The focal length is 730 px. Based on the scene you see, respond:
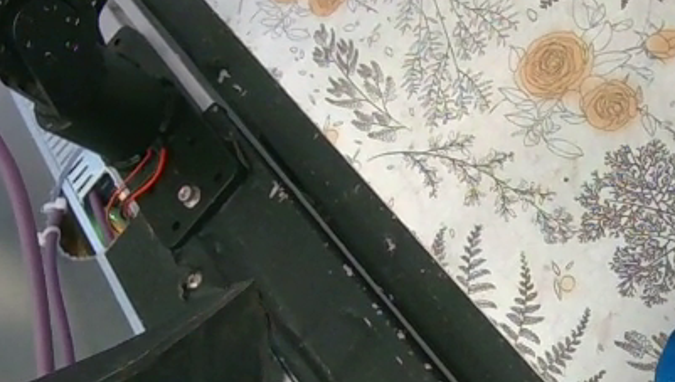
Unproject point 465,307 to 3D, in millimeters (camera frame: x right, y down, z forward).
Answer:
(63, 58, 355)

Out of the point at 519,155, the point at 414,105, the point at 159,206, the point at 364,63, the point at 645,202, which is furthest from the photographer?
the point at 159,206

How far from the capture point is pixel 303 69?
1.544 ft

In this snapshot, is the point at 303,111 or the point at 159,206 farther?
the point at 159,206

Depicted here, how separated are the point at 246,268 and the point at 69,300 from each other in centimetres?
15.2

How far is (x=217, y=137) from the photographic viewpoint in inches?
19.01

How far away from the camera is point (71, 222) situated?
552 millimetres

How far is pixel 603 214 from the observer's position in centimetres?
32.0

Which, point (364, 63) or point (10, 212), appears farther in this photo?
point (10, 212)

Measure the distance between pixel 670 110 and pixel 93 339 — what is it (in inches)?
14.80

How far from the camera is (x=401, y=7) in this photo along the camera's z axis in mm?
442

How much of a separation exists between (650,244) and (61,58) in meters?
0.33

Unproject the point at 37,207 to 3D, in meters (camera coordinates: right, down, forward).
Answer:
(-0.216, 0.013, 0.584)

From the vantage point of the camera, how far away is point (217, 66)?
1.782ft

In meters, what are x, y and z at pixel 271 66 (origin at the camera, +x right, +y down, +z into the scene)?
(-0.040, -0.080, 0.490)

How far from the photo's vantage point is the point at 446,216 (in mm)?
371

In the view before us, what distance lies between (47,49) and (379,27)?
18.2 centimetres

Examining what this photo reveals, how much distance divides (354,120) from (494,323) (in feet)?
0.51

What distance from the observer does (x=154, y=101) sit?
0.50m

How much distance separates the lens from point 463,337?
0.35 meters

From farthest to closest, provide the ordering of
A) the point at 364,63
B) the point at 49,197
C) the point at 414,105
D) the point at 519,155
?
the point at 49,197 > the point at 364,63 > the point at 414,105 > the point at 519,155

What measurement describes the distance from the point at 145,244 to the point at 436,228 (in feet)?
0.69

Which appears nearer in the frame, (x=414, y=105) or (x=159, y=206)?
(x=414, y=105)
